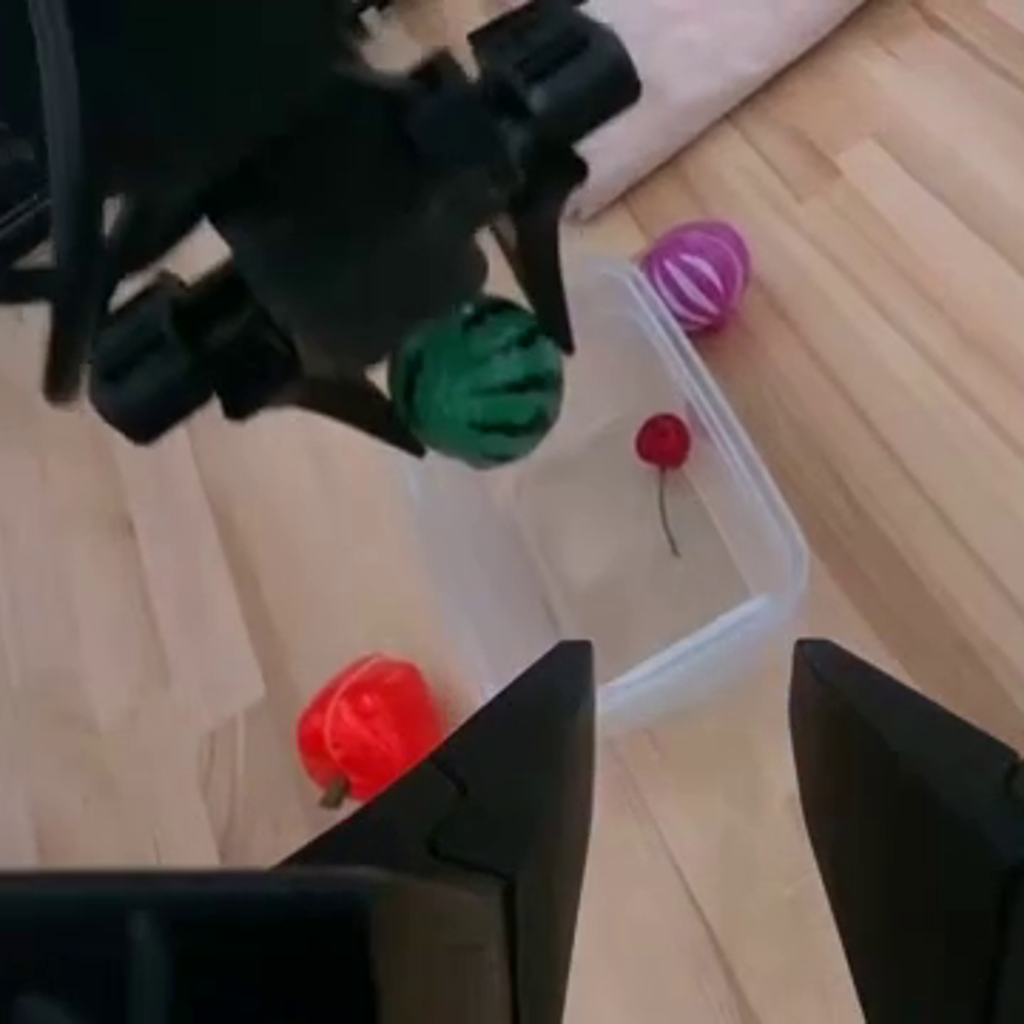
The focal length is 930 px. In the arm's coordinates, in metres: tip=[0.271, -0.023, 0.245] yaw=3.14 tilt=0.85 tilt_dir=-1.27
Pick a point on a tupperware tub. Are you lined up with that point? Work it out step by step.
Tupperware tub: at (709, 638)
Where the gripper would land if it went straight down: (877, 864)
Gap right in the picture ≈ -0.057 m
Gap up in the picture ≈ 0.089 m
Picture right, in the arm's axes = (cos(yaw), sin(yaw)) = (cos(3.14), sin(3.14)) = (-1.000, 0.002)
Picture up, in the arm's axes = (-sin(yaw), cos(yaw)) = (-0.002, -1.000)
Move = gap right × picture right + gap up × picture up = -0.057 × (-1.000, 0.002) + 0.089 × (-0.002, -1.000) = (0.057, -0.089) m
New position = tip + move = (0.271, -0.023) + (0.057, -0.089) = (0.328, -0.112) m
Distance to move = √(0.057² + (-0.089)²) = 0.106 m
Lined up (within 0.02 m)? 0.106 ≥ 0.02, so no
